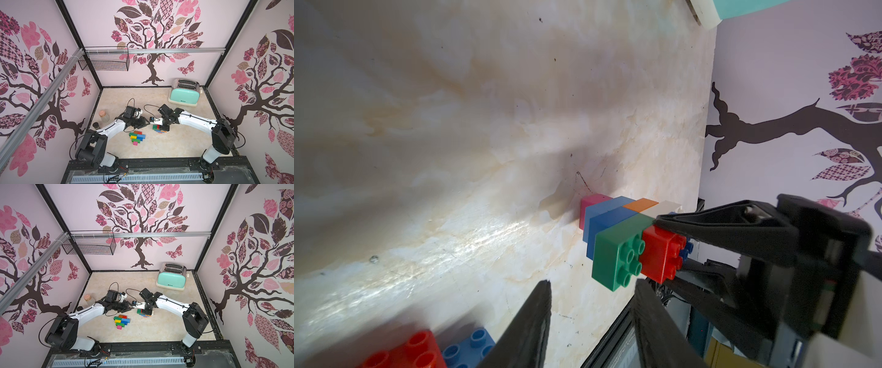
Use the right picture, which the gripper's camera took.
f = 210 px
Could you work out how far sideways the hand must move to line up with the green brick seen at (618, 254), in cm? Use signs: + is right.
1.8
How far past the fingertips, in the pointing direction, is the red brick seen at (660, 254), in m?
0.043
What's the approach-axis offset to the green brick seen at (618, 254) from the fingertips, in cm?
3.2
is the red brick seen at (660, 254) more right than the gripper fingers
Yes.
